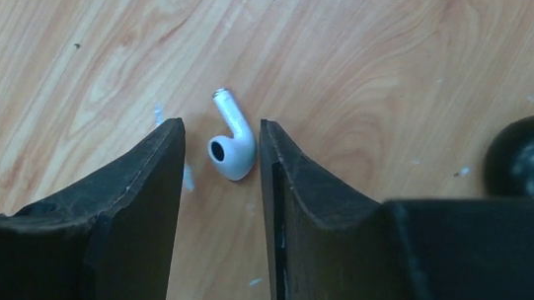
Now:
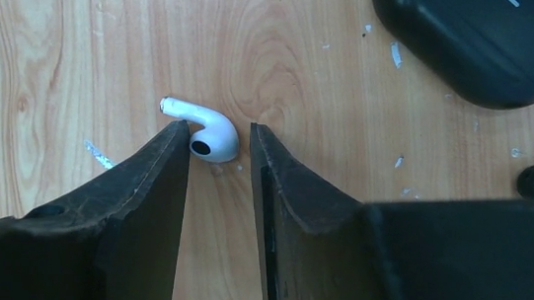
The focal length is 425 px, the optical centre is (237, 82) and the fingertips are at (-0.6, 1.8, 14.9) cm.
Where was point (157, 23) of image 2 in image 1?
[282, 47]
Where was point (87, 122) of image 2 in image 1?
[168, 90]
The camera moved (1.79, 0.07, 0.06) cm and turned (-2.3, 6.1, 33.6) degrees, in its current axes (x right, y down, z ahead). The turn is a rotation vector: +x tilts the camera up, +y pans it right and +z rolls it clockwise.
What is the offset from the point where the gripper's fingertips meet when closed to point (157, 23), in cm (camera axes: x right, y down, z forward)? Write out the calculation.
Match in image 1: (282, 47)
Lens distortion: small
With the camera's turn undone = (282, 47) rotated by (2.3, -6.1, -33.6) degrees = (207, 25)
Parallax in x = 207 - 157 = 50 px
Pixels from centre = 207 - 237 = -30 px
Depth = (focal length · move right - pixels from centre · move ahead) / parallax = (425 · 1.79 - (-30) · 0.06) / 50 = (760.75 - (-1.8)) / 50 = 762.55 / 50 = 15.3 cm
Right of the camera = (x - centre x) · depth / focal length = (157 - 237) · 15.3 / 425 = -2.9 cm
Down from the camera = (y - centre y) · depth / focal length = (23 - 82) · 15.3 / 425 = -2.1 cm
From the fingertips = (right, down, depth) - fingertips = (-2.9, -2.1, 15.3) - (-0.6, 1.8, 14.9) = (-2.3, -3.9, 0.4) cm
Would closing now pinch that exact spot? no
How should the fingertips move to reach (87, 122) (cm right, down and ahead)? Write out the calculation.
Match in image 1: (168, 90)
Lens distortion: small
With the camera's turn undone = (168, 90) rotated by (2.3, -6.1, -33.6) degrees = (135, 125)
Parallax in x = 135 - 87 = 48 px
Pixels from centre = 135 - 237 = -102 px
Depth = (focal length · move right - pixels from centre · move ahead) / parallax = (425 · 1.79 - (-102) · 0.06) / 48 = (760.75 - (-6.12)) / 48 = 766.87 / 48 = 16.0 cm
Right of the camera = (x - centre x) · depth / focal length = (87 - 237) · 16.0 / 425 = -5.6 cm
Down from the camera = (y - centre y) · depth / focal length = (122 - 82) · 16.0 / 425 = 1.5 cm
From the fingertips = (right, down, depth) - fingertips = (-5.6, 1.5, 16.0) - (-0.6, 1.8, 14.9) = (-5.0, -0.3, 1.1) cm
Would closing now pinch that exact spot? no
